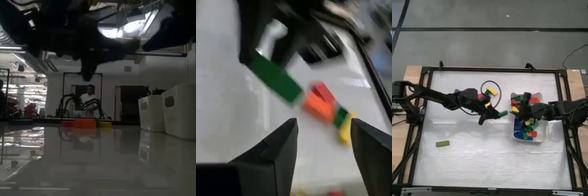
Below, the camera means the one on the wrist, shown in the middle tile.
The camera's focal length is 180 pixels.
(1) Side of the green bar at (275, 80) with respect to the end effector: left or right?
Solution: Left.
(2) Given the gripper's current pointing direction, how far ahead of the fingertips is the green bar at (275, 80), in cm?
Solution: ~2.4 cm.
